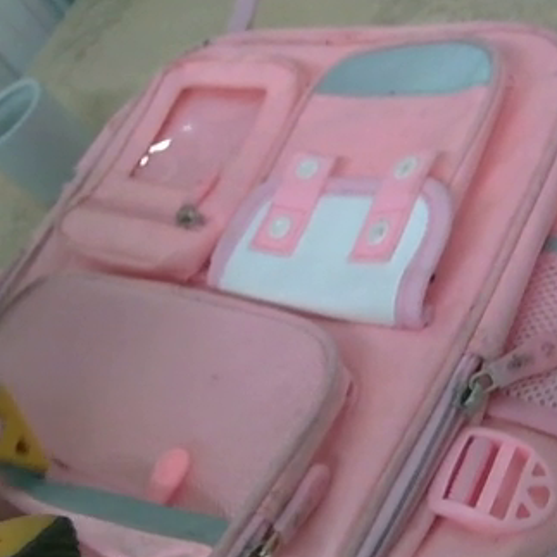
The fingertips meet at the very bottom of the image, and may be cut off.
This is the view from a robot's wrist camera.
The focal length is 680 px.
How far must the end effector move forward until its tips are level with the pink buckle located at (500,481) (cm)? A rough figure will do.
Approx. 10 cm.
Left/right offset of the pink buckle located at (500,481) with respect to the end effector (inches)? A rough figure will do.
Right: 2 in.
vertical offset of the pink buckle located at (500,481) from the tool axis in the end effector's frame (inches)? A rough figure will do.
Down: 3 in.
